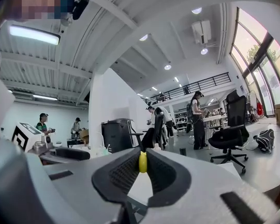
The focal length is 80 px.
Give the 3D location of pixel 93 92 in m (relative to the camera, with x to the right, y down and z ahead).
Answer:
(-1.123, -0.456, 1.712)

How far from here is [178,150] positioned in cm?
210.8

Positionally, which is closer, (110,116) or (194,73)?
(110,116)

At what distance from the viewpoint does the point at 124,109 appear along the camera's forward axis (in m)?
3.361

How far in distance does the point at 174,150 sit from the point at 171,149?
7.55 inches

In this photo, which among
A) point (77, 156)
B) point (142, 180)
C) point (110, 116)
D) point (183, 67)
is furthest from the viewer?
point (183, 67)

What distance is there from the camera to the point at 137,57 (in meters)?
4.922

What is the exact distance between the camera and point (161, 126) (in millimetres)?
1393

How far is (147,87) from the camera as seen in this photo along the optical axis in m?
7.378

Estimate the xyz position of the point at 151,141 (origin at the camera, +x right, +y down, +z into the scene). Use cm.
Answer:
(19.6, 49.5, 124.6)

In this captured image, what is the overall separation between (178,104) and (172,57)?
3.865 metres

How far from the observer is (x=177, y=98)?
18.669 feet

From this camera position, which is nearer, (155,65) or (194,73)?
(194,73)

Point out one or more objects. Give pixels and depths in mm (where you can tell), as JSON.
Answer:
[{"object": "black office chair", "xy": [231, 133]}, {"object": "yellow brush", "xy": [142, 163]}, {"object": "black cabinet", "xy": [115, 133], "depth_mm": 1536}, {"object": "standing person", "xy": [198, 119], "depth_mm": 1780}, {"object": "dark bag", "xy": [265, 139]}]

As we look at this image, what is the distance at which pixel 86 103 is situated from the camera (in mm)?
3906

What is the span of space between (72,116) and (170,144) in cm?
500.6

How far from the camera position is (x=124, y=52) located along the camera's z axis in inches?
53.43

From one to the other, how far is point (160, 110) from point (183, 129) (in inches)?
218.66
